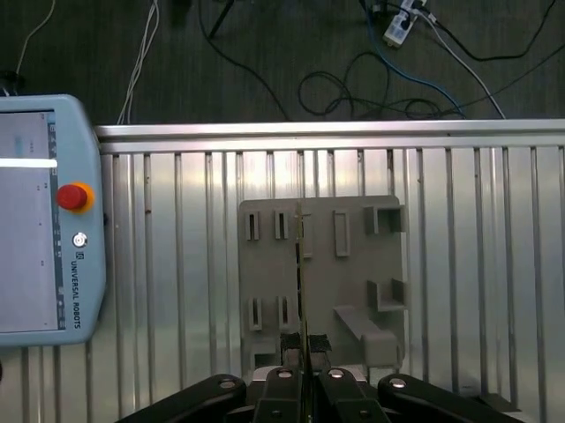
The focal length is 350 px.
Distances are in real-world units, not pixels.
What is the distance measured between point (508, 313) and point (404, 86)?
1062 mm

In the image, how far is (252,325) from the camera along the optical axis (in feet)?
1.381

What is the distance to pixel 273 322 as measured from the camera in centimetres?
44.3

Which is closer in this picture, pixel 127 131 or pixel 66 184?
pixel 66 184

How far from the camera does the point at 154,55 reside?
1284mm

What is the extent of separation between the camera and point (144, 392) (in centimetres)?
44.3

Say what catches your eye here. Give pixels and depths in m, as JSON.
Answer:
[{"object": "grey fixture tray", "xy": [353, 274], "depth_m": 0.449}]

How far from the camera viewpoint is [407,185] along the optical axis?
1.520 ft

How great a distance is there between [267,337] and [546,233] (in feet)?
1.310

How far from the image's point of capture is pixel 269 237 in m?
0.445

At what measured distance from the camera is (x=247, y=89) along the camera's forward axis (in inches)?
50.76

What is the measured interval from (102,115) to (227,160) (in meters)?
1.047

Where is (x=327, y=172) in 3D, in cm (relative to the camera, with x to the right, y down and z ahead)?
(6.0, -5.8, 45.8)

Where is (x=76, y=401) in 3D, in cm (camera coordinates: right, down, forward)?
(-26.1, 23.6, 44.0)

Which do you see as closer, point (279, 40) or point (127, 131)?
point (127, 131)

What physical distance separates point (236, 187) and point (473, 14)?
4.604ft

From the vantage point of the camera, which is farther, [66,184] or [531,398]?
[531,398]

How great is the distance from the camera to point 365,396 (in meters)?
0.097
